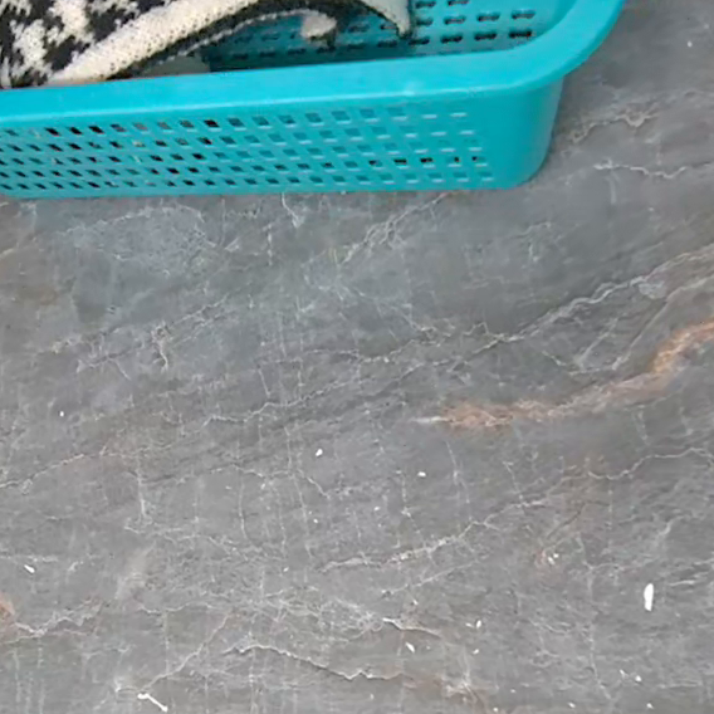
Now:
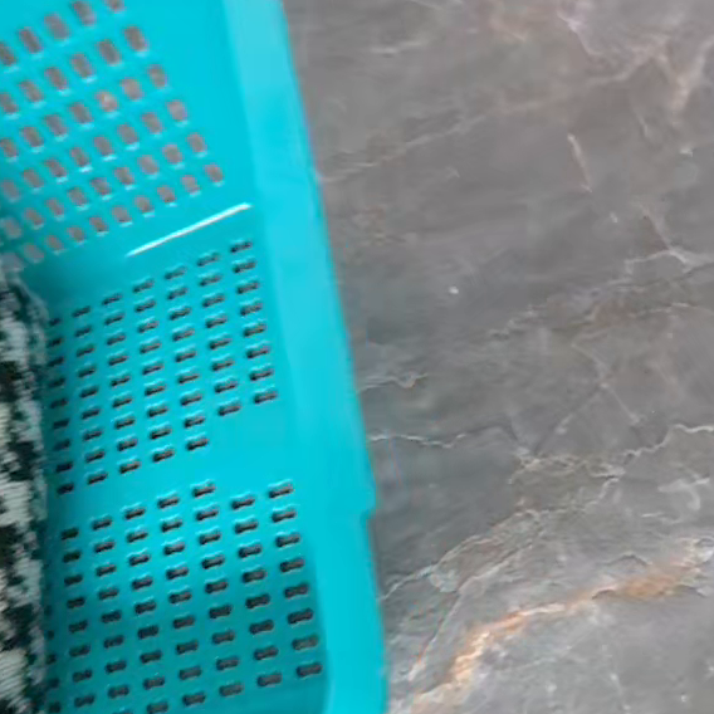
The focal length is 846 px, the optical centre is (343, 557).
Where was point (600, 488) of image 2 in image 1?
out of view
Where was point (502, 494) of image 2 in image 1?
out of view
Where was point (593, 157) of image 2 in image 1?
out of view
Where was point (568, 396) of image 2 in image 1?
out of view
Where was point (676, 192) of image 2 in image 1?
out of view
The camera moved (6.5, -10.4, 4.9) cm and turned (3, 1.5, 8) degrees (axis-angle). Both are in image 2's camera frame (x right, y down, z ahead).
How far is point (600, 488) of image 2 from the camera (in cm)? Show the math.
Same point in image 1: out of view, so can't triangulate
Depth ~ 27.8 cm
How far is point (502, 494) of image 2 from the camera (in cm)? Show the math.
Same point in image 1: out of view, so can't triangulate
Depth ~ 28.9 cm
